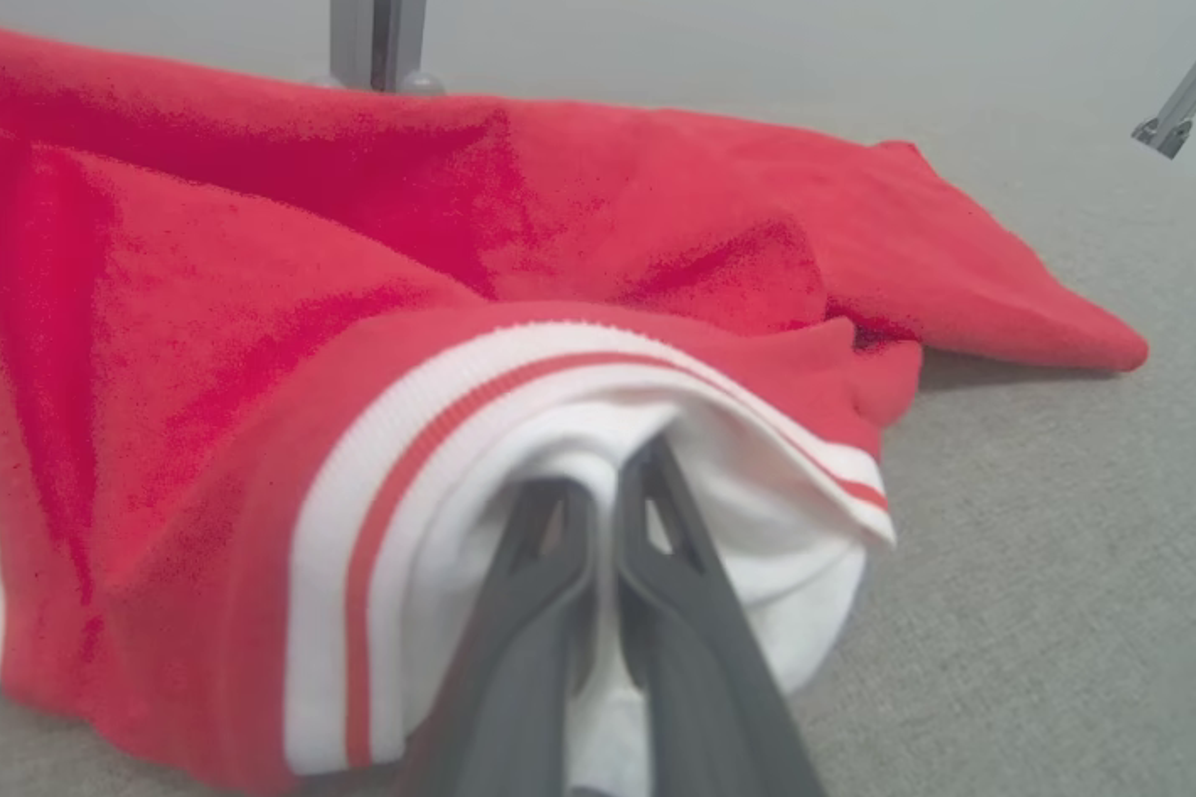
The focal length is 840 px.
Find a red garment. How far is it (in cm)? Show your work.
Pixel: (157, 295)
Endpoints: (275, 790), (365, 93)
Size in the image = sqrt((365 - 275)^2 + (790 - 93)^2) = 703 px
True size: about 11.2 cm
Depth = focal length * true size / size in the image = 840 * 11.2 / 703 = 13.4 cm
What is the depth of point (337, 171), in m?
0.15
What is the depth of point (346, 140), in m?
0.15
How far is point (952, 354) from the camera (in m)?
0.27
